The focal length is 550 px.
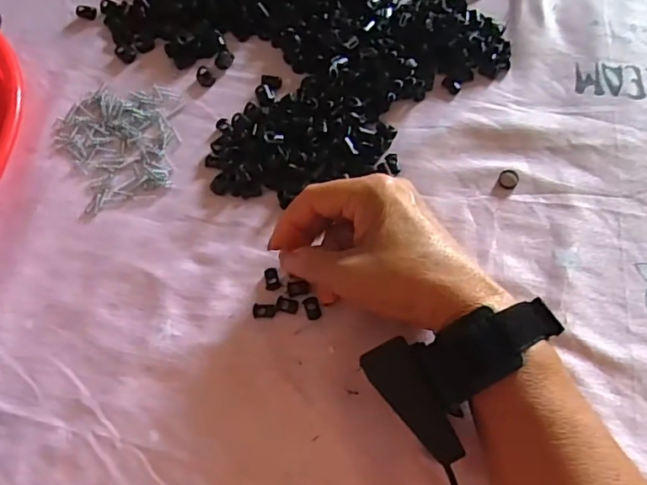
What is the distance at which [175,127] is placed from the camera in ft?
1.377

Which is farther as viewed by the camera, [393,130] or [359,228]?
[393,130]

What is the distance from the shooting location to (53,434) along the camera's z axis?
1.116 feet

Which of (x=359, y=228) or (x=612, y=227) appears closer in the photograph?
(x=359, y=228)

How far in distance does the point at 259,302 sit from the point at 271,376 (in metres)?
0.048

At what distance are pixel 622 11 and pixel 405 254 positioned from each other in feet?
0.974

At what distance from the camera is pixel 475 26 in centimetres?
42.2

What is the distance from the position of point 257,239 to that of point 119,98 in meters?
0.165

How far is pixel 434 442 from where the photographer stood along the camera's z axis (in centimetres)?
30.0

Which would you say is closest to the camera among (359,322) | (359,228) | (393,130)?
(359,228)

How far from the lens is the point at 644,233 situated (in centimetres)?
35.9

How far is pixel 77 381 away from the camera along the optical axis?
35.0 centimetres

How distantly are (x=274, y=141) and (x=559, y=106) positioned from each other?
0.207 metres

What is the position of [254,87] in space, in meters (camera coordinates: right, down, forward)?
(-0.052, -0.118, 0.425)

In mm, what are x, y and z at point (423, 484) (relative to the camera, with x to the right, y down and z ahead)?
(56, 136, 311)

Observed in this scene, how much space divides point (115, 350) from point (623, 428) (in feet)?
1.018

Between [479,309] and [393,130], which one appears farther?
[393,130]

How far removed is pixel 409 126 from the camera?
40.0 cm

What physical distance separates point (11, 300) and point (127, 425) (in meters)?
0.120

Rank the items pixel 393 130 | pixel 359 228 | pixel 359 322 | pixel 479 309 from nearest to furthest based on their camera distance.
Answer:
1. pixel 479 309
2. pixel 359 228
3. pixel 359 322
4. pixel 393 130

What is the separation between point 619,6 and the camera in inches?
16.82

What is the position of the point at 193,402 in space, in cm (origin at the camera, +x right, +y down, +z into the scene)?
(-7.9, 9.7, 33.9)

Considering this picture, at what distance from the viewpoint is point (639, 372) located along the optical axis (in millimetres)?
326
